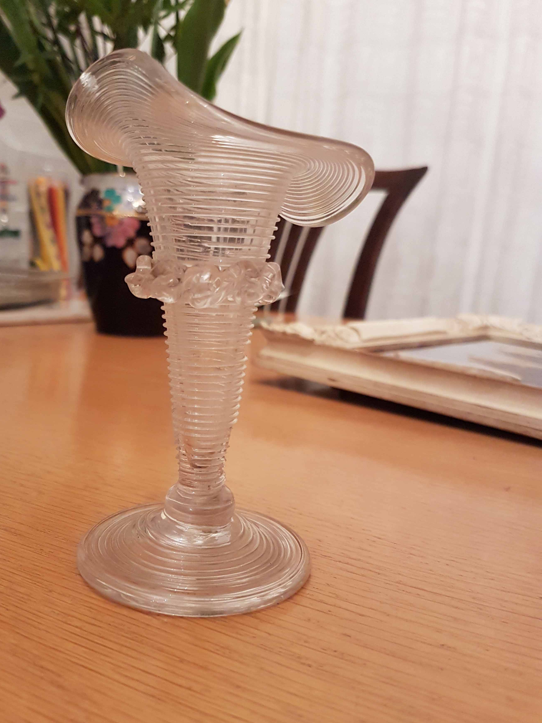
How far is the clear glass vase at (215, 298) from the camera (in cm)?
19.3
